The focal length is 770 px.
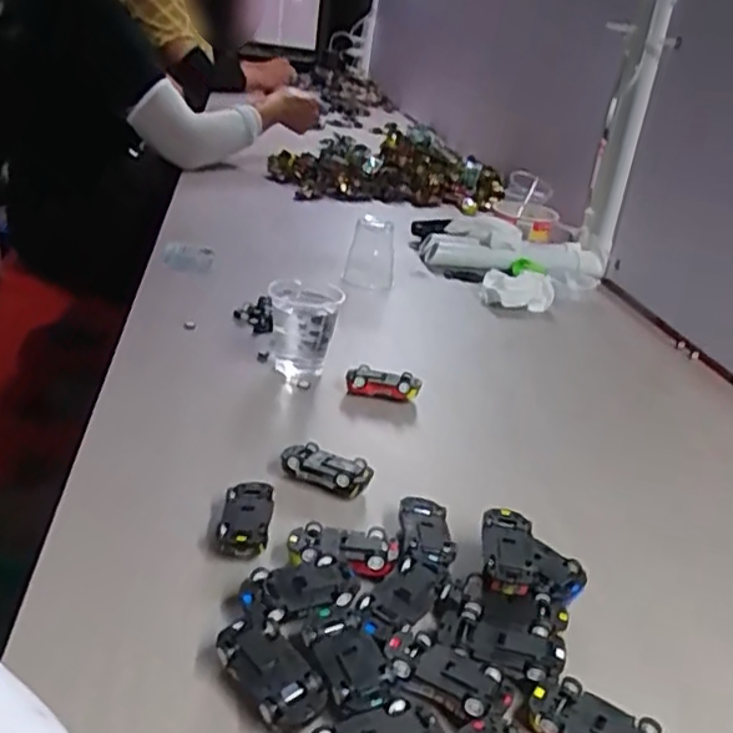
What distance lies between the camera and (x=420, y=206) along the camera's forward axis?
4.203 feet

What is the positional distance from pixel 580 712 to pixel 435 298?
60.8 cm

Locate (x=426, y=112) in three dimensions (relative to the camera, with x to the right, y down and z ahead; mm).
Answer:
(208, -872, 2629)

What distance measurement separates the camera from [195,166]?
1312 millimetres

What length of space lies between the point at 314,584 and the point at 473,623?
87mm

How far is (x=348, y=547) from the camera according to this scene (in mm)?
448

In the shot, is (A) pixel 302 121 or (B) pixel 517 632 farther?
(A) pixel 302 121

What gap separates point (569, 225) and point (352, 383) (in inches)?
21.42

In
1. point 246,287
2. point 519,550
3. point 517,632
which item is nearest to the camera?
point 517,632

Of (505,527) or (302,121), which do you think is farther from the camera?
(302,121)

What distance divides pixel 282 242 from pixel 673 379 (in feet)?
1.797

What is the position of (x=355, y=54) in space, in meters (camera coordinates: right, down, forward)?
(-0.034, -0.995, 2.437)

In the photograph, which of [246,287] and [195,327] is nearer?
[195,327]

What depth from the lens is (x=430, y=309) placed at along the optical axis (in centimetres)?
89.7

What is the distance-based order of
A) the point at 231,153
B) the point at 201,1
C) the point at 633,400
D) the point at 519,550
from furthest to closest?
the point at 201,1
the point at 231,153
the point at 633,400
the point at 519,550

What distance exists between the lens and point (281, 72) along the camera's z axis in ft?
7.321

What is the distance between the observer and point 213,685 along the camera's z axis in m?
0.372

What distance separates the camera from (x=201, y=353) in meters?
0.722

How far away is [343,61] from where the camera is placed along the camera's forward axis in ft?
8.099

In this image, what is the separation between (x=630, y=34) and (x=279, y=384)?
62.1cm

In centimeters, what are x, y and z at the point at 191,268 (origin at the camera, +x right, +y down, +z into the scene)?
(-20.9, -11.7, 91.1)

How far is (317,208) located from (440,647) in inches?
35.46

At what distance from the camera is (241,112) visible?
52.63 inches
